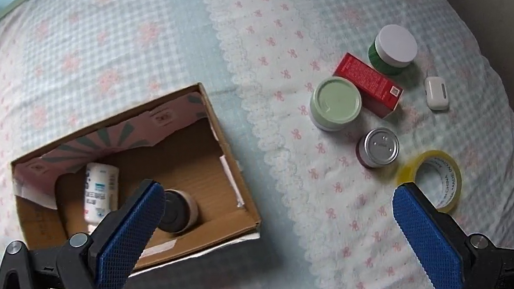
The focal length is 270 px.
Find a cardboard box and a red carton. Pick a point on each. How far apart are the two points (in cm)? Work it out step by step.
Cardboard box: at (171, 141), depth ≈ 35.6 cm
Red carton: at (381, 94), depth ≈ 36.8 cm
Difference in the image plane ≈ 30.4 cm
Depth difference = 36.8 - 35.6 = 1.2 cm
Distance = √(difference in the image plane² + depth difference²) = √(30.4² + 1.2²) = 30.4 cm
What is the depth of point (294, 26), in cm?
43.7
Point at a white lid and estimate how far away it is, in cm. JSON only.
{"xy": [396, 46], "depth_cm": 38.0}
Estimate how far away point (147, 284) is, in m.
0.283
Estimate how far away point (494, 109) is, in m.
0.412
